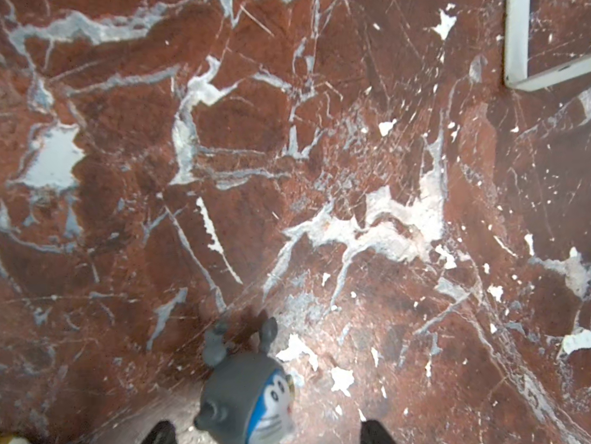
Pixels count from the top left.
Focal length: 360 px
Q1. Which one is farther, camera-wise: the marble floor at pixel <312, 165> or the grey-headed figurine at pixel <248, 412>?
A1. The marble floor, I'd say.

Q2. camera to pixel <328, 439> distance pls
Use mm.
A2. Approximately 140 mm.

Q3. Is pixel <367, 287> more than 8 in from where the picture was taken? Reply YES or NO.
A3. NO

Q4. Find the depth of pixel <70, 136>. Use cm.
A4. Approximately 10.8 cm.

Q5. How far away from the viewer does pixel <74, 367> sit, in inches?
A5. 4.3 in from the camera.

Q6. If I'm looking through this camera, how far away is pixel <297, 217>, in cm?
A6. It's roughly 13.5 cm from the lens.

